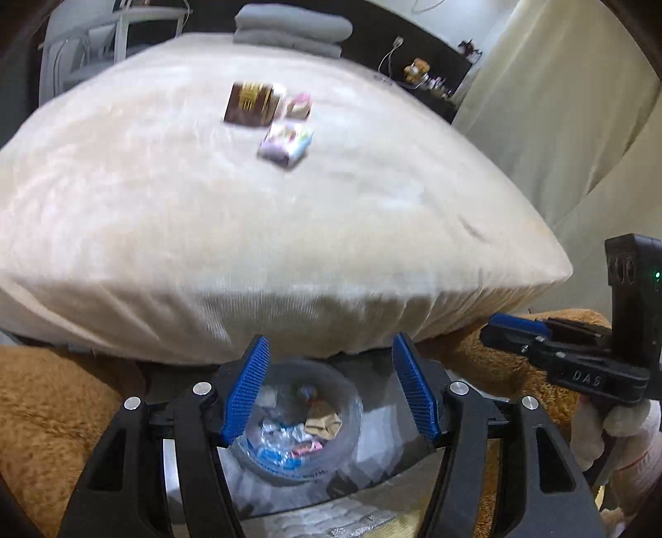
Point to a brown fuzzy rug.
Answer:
(49, 414)

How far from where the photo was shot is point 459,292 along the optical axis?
285 millimetres

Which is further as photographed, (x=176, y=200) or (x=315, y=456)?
(x=315, y=456)

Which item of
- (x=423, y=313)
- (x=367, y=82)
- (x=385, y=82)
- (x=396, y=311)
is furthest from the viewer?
(x=385, y=82)

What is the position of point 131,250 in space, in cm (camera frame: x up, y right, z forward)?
(1.9, -14.4, 14.1)

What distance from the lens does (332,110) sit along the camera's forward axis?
1.206 feet

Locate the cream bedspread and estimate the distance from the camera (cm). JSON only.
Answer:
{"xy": [248, 231], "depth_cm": 19.0}

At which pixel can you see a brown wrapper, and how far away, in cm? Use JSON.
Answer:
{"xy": [250, 103], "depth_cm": 24.6}

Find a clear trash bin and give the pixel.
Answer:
[298, 431]

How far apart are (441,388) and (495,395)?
1.314 ft

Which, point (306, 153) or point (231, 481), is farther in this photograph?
point (231, 481)

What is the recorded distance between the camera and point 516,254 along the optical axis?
0.37 m

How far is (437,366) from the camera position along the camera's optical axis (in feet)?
0.30

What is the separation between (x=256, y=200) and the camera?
0.21 m

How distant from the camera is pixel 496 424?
0.06 m

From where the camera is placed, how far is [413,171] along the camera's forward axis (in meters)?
0.35

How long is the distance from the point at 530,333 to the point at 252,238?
0.22 metres

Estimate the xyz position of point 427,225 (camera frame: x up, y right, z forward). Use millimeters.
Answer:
(60, 113, 287)

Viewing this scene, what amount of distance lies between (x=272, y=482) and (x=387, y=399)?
0.38 metres

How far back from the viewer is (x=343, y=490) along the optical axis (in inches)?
17.95

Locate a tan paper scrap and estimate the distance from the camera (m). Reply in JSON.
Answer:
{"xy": [323, 421], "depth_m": 0.487}

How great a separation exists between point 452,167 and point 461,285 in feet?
1.07
